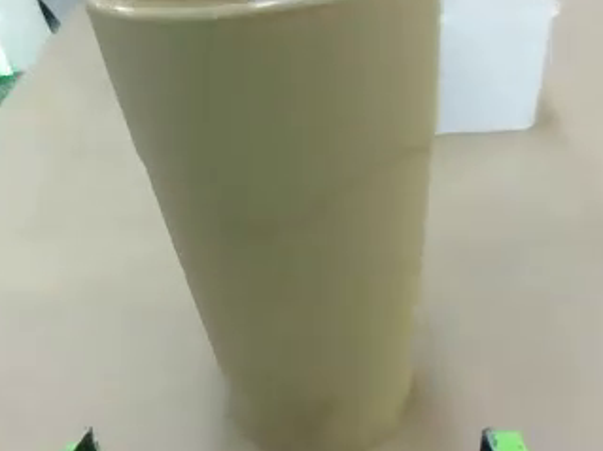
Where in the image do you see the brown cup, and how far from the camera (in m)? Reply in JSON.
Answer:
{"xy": [278, 180], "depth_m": 0.147}

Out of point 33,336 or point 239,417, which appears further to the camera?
point 33,336

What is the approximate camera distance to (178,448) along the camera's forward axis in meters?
0.234

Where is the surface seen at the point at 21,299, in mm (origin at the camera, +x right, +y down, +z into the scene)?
(-134, 35, 309)

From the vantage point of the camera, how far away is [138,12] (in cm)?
12.7

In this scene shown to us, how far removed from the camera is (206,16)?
0.122m

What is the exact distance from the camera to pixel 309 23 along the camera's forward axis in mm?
125

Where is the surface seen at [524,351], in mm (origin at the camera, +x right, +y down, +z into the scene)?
(86, 48, 252)

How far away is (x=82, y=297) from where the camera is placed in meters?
0.305

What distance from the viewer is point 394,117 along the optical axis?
148 mm

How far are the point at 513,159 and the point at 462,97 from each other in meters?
0.045

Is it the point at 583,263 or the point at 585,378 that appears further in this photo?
the point at 583,263

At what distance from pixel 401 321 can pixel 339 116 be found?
81mm

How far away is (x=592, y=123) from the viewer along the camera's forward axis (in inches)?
14.92

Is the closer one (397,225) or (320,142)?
(320,142)

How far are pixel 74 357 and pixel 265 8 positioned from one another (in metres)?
0.202

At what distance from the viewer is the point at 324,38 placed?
0.417ft

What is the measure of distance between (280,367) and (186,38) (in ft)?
0.334
